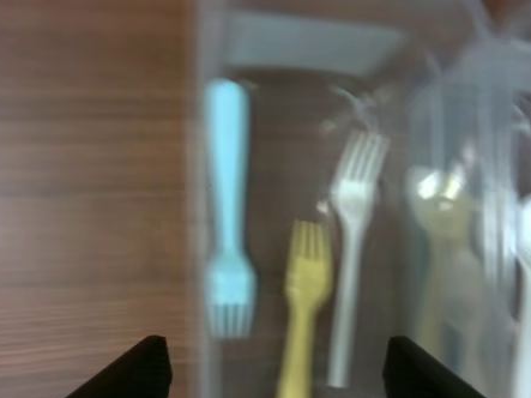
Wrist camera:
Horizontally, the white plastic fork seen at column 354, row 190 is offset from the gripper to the right.
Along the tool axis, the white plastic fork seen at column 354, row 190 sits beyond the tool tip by 0.18 m.
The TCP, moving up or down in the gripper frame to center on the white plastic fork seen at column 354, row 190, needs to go 0.03 m down.
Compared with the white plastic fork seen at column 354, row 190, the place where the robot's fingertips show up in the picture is lower.
